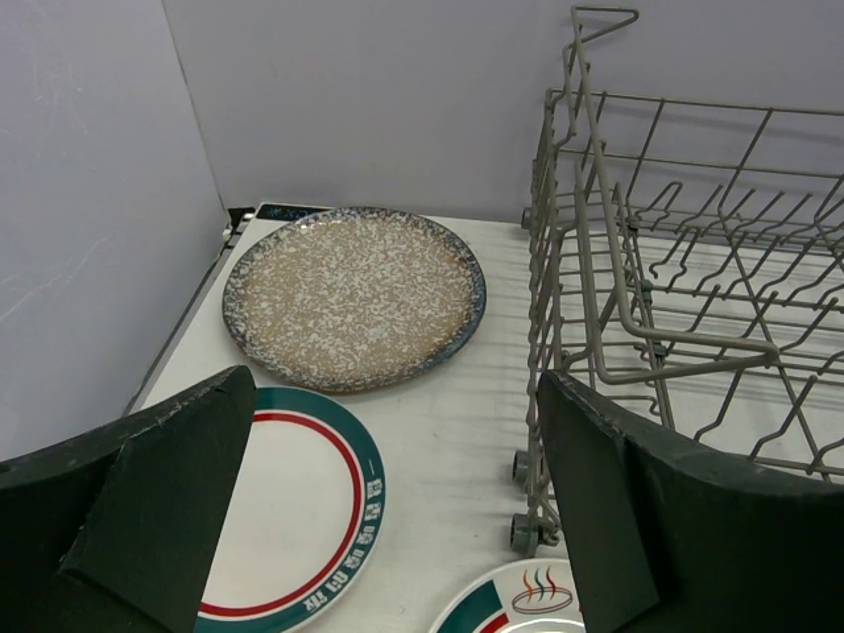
[request] Range to the oval plate near (525, 596)? (Unit: metres)
[reply] Estimated at 0.342 m.
[request] The oval plate near (525, 596): left or right of the hand?
[reply] The answer is right.
